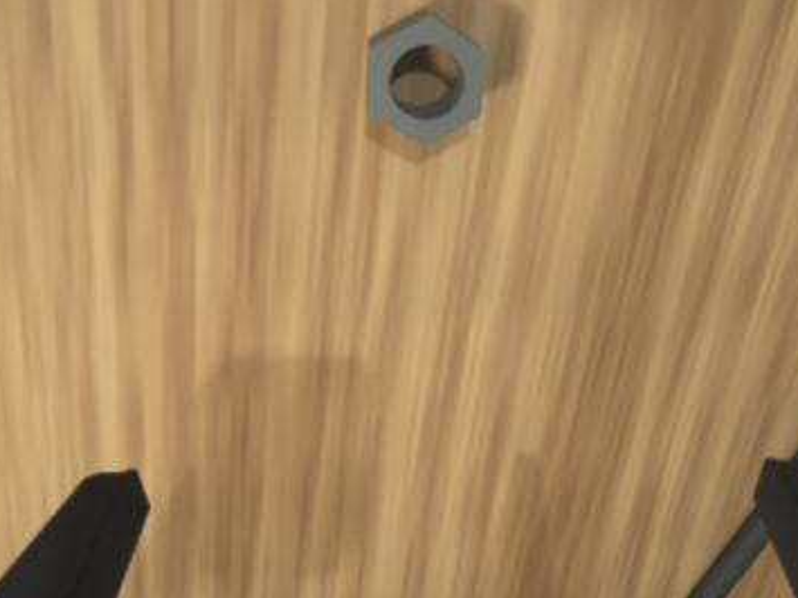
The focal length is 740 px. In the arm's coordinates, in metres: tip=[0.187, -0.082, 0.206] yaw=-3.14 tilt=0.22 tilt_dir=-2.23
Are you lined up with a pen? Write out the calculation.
Pen: at (724, 572)
Going straight down, the gripper lands at: (386, 180)
Offset right in the image ≈ 0.105 m
Offset up in the image ≈ -0.143 m
Image right, in the arm's axes = (cos(yaw), sin(yaw)) = (cos(-3.14), sin(-3.14)) = (-1.000, -0.002)
Image up, in the arm's axes = (-sin(yaw), cos(yaw)) = (0.002, -1.000)
Move = offset right · image right + offset up · image up = 0.105 · (-1.000, -0.002) + (-0.143) · (0.002, -1.000) = (-0.105, 0.143) m
Target = tip + move = (0.187, -0.082) + (-0.105, 0.143) = (0.082, 0.061) m
Length of the move = √((-0.105)² + 0.143²) = 0.177 m
Lined up (within 0.02 m)? 0.177 ≥ 0.02, so no
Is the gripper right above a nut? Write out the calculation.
Nut: at (450, 102)
Going straight down, the gripper lands at: (386, 180)
Offset right in the image ≈ 0.015 m
Offset up in the image ≈ 0.022 m
Image right, in the arm's axes = (cos(yaw), sin(yaw)) = (cos(-3.14), sin(-3.14)) = (-1.000, -0.002)
Image up, in the arm's axes = (-sin(yaw), cos(yaw)) = (0.002, -1.000)
Move = offset right · image right + offset up · image up = 0.015 · (-1.000, -0.002) + 0.022 · (0.002, -1.000) = (-0.015, -0.022) m
Target = tip + move = (0.187, -0.082) + (-0.015, -0.022) = (0.172, -0.104) m
Length of the move = √((-0.015)² + (-0.022)²) = 0.027 m
Lined up (within 0.02 m)? 0.027 ≥ 0.02, so no
